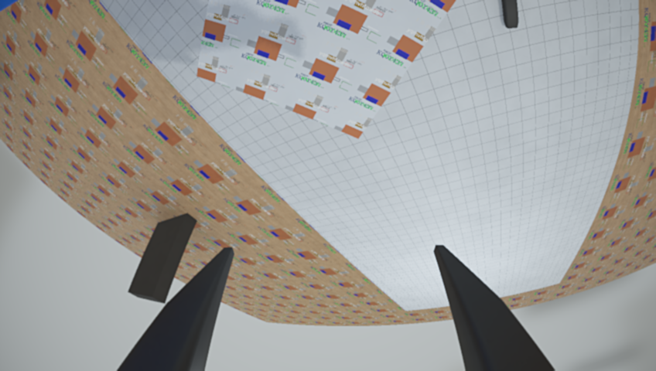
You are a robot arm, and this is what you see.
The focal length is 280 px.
Query: I need to line up with the USB stick at pixel 510,13. How far sideways? Answer in centimetres. A rough figure will do.
Result: 16 cm to the right
Query: How much lateral travel brings the tool tip in line with the spot at 534,132? Answer in centimetres. A rough figure will do.
Result: 25 cm to the right
Query: What distance is the USB stick at pixel 510,13 from the camera at? Answer in centimetres. A rough figure will do.
Result: ~17 cm
Query: Say how far the tool tip is from the spot at 216,86. Answer in centimetres. A rough figure will do.
Result: ~26 cm
Query: What distance separates the spot at 549,122 from the camera? Answer in centimetres. A rough figure will do.
Result: ~25 cm
Query: The spot at 549,122 — left of the gripper or not?
Result: no
Query: Question for the scene: gripper goes 30 cm ahead in its facing direction — is the spot at 534,132 still beyond it?
Result: no
